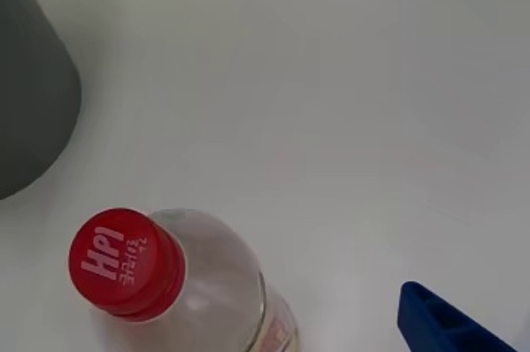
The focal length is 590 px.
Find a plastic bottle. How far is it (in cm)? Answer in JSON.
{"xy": [169, 297], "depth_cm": 18.2}
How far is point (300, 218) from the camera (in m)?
0.371
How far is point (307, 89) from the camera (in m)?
0.405
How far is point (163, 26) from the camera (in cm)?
46.5
